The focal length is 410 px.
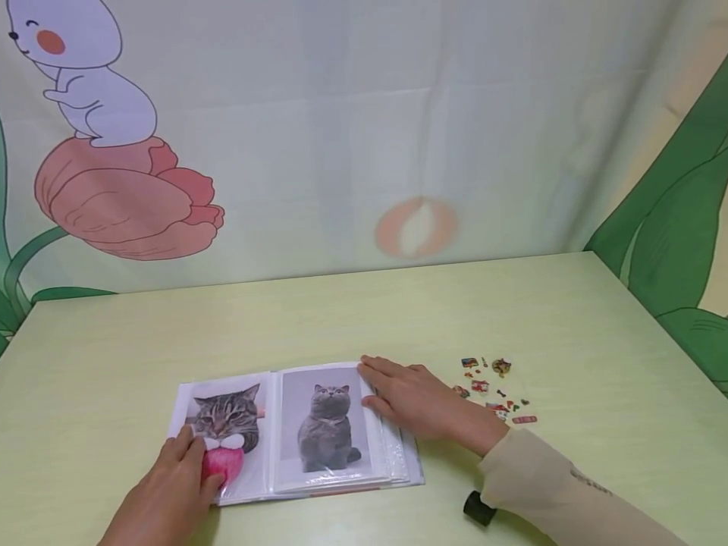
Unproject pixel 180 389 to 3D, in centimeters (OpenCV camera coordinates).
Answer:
(-24.6, 17.4, 53.7)

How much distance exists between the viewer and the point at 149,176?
52.8 cm

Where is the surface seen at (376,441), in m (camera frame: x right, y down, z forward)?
(0.015, 0.221, 0.480)

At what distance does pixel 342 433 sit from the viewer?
0.483 metres

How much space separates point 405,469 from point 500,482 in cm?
11.3

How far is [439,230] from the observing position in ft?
2.278

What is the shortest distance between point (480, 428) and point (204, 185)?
1.569 ft

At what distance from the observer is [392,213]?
0.649 meters

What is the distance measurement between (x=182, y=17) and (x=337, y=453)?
21.44 inches

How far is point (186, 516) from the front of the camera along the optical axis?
0.361 meters

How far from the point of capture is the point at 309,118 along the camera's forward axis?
0.517m

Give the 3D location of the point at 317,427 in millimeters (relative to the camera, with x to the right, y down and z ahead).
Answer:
(-56, 206, 488)

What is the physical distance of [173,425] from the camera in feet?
1.650

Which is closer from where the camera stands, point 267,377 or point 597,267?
point 267,377

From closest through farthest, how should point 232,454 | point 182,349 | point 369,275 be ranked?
point 232,454 → point 182,349 → point 369,275

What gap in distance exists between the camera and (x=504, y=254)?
2.464 ft

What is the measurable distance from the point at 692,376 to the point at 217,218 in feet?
2.361

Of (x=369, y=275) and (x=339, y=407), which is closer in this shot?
(x=339, y=407)

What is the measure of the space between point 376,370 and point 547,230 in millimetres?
433

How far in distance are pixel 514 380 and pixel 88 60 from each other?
667 mm

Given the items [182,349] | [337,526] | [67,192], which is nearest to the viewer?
[337,526]

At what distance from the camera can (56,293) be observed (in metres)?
0.677

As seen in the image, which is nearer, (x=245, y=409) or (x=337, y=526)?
(x=337, y=526)
